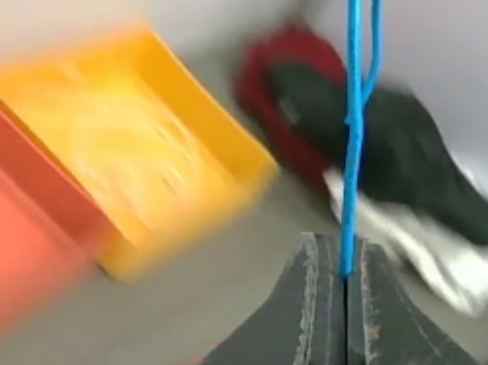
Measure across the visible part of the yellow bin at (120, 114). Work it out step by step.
Real size ≈ 21.1 cm
Edge pixels: (82, 46), (202, 234)
Size in pixels = √((202 − 82)² + (234 − 46)²) = 223 px
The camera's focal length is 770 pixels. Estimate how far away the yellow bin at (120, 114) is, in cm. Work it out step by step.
Depth = focal length × real size / size in pixels = 770 × 21.1 / 223 = 72.9 cm
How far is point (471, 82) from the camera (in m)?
0.835
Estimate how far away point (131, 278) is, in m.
0.645
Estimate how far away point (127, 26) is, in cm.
75.0
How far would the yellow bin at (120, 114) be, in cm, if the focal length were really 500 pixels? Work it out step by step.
Depth = focal length × real size / size in pixels = 500 × 21.1 / 223 = 47.3 cm
